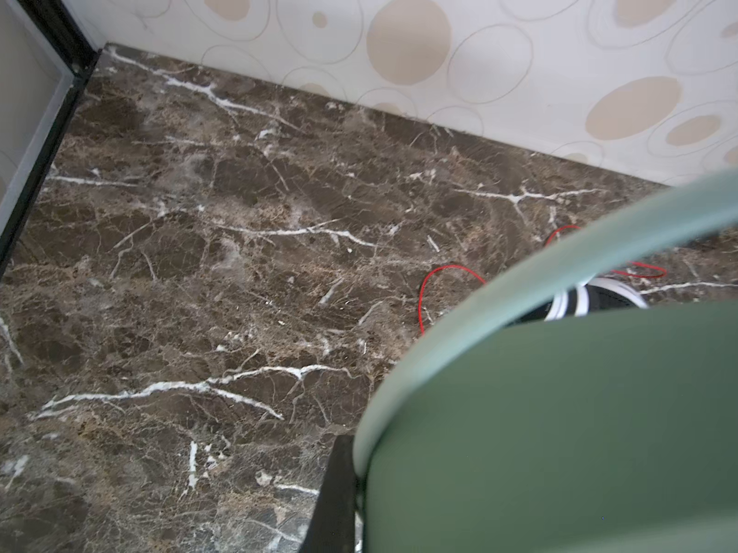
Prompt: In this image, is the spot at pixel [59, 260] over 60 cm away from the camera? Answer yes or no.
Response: No.

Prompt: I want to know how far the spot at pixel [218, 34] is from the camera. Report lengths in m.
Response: About 0.395 m.

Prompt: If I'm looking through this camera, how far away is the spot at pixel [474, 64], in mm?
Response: About 409 mm.

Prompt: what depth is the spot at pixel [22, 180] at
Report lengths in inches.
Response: About 15.0 in.

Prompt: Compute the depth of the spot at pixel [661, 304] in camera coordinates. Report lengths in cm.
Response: About 49.3 cm.

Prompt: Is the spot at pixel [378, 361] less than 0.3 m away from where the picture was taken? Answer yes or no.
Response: No.

